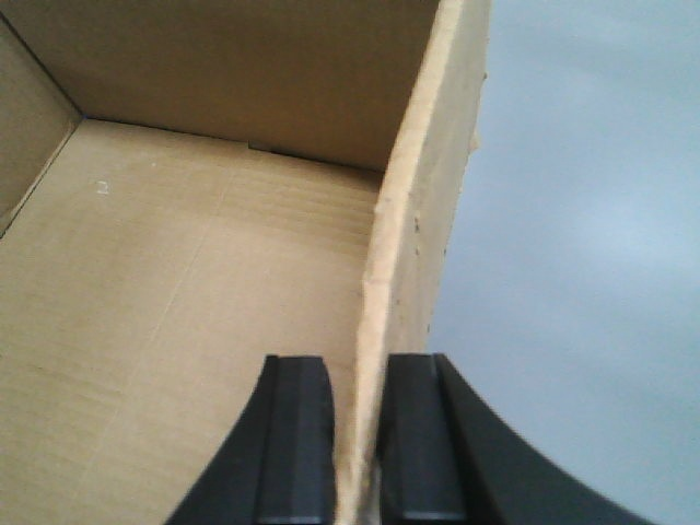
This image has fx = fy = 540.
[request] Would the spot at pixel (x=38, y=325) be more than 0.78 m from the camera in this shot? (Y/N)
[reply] N
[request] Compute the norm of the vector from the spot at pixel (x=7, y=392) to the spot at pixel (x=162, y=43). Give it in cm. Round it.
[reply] about 22 cm
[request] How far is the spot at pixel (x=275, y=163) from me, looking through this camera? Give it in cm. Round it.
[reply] about 37 cm
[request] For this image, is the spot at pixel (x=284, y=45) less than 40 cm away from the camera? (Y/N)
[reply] Y
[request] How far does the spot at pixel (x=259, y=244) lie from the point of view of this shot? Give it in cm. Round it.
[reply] about 34 cm
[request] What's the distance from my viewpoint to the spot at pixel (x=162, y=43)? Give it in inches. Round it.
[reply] about 12 in
